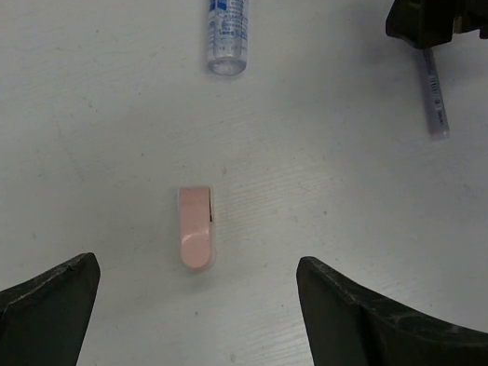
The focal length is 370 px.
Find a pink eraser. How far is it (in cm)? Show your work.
Location: (194, 200)
Endpoints: (194, 187), (196, 270)
Apparent size = √((196 - 194)² + (270 - 187)²) = 83 px
Actual size ≈ 6.2 cm
Distance from the camera = focal length · actual size / apparent size = 370 · 6.2 / 83 = 27.6 cm
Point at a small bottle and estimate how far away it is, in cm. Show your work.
Location: (227, 33)
Endpoints: (209, 35), (247, 36)
Apparent size = √((247 - 209)² + (36 - 35)²) = 38 px
Actual size ≈ 3.1 cm
Distance from the camera = focal length · actual size / apparent size = 370 · 3.1 / 38 = 30.2 cm
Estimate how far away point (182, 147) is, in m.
0.306
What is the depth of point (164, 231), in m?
0.301
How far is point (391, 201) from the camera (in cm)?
29.6
